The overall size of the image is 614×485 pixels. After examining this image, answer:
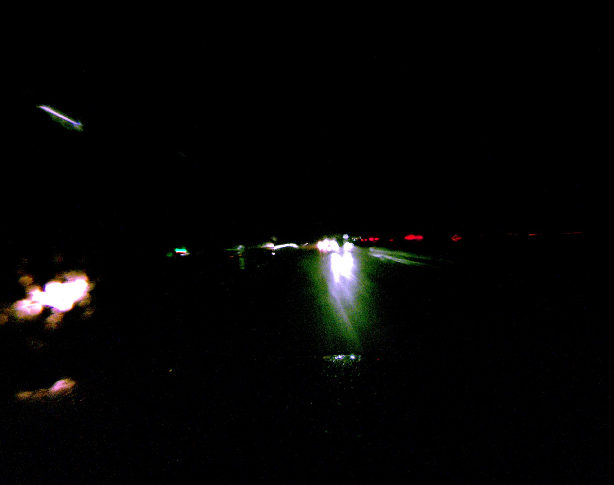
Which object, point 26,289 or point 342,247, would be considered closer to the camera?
point 26,289

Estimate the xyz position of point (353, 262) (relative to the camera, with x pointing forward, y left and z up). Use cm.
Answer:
(1619, -341, -132)

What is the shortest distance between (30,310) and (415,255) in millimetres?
15756

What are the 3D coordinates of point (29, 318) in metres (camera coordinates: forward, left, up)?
(3.03, 3.92, -1.03)

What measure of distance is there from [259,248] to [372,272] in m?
6.84

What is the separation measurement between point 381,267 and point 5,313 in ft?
42.3

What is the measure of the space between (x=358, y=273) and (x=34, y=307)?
10.1 m

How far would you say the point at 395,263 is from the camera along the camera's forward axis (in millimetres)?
14826

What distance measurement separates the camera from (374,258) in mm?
18437

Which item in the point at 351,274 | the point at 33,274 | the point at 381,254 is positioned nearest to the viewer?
the point at 33,274

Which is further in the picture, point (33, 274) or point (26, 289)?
point (26, 289)

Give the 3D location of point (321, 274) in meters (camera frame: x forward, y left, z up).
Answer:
(10.81, -0.64, -1.49)

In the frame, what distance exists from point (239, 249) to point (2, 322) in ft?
22.1

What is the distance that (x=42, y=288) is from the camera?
2955 mm

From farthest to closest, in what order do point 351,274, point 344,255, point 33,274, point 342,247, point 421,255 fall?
point 342,247, point 344,255, point 421,255, point 351,274, point 33,274

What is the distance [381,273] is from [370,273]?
519 millimetres

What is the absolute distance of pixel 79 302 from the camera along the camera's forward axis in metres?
3.17

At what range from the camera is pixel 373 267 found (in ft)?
43.4

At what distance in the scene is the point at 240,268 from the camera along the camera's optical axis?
9945 mm

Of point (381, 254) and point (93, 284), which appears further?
point (381, 254)

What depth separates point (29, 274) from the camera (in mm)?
2998

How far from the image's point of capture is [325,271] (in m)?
12.0

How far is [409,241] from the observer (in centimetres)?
2057
